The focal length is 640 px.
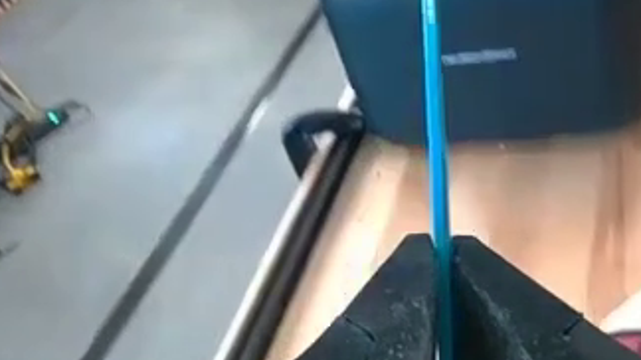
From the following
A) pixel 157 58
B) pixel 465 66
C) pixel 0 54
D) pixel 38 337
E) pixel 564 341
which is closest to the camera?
pixel 564 341

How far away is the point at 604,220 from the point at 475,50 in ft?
0.501

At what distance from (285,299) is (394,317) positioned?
0.426 metres

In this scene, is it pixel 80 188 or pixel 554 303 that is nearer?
pixel 554 303

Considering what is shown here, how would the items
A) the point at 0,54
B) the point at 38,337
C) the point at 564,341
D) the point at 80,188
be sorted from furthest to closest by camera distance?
1. the point at 0,54
2. the point at 80,188
3. the point at 38,337
4. the point at 564,341

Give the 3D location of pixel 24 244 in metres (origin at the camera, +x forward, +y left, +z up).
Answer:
(2.179, 0.949, -0.205)

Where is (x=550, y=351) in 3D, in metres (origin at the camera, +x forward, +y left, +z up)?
(0.065, -0.024, -0.018)

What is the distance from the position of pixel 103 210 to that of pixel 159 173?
0.208 m

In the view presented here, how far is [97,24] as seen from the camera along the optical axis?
10.771ft

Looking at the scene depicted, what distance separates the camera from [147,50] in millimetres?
2887

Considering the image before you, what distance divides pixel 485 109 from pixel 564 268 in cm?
14.1

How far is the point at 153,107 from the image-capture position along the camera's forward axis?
8.261 feet

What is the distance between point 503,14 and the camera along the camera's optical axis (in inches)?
16.97

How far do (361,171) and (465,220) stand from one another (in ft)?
0.384

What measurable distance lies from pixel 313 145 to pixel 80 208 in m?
1.799

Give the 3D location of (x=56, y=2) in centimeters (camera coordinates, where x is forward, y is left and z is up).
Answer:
(372.8, 148.4, 100.5)

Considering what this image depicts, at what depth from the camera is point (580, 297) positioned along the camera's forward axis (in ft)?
1.328

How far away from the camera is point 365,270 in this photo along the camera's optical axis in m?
0.489

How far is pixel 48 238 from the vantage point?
215.7cm

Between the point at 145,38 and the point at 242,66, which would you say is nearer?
the point at 242,66

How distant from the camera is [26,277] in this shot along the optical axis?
205.6cm

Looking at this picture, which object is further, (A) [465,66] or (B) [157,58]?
(B) [157,58]

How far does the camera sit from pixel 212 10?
293.6 cm
